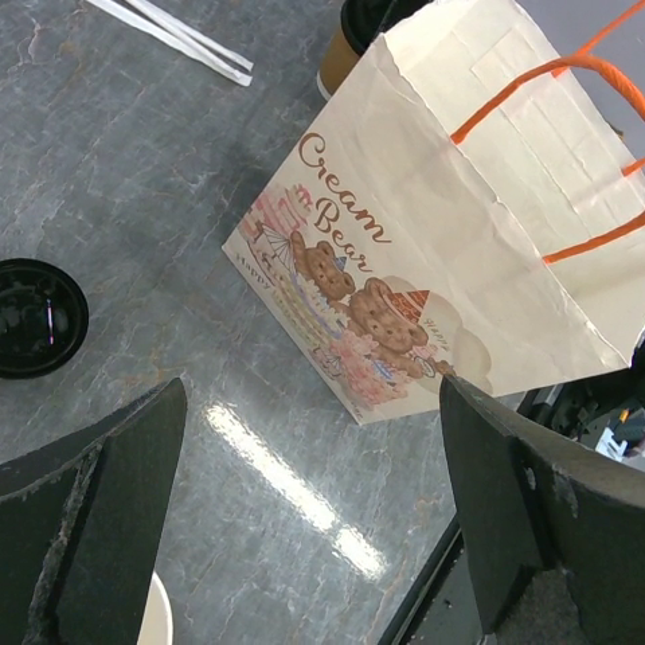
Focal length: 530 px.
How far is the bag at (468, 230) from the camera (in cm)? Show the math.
True span ≈ 21.3 cm
Edges: (318, 116), (631, 354)
Apparent span = √((631 - 318)² + (354 - 116)²) = 393 px
Depth = focal length × true span / apparent span = 530 × 21.3 / 393 = 28.7 cm
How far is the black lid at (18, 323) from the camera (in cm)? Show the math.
True span ≈ 8.9 cm
Edges: (18, 258), (18, 378)
Apparent span = 378 - 258 = 120 px
Depth = focal length × true span / apparent span = 530 × 8.9 / 120 = 39.3 cm
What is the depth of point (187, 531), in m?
0.41
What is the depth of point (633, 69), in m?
0.67
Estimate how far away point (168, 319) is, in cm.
44.6
